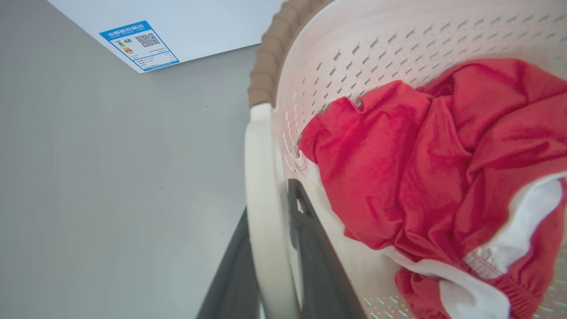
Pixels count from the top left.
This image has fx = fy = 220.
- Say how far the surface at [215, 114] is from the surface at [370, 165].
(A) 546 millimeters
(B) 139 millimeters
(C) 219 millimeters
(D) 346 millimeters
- D
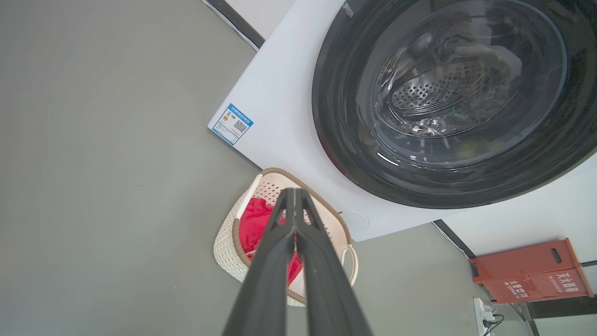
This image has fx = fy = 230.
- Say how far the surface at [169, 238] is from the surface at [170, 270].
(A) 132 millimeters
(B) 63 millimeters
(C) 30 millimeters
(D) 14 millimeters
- B
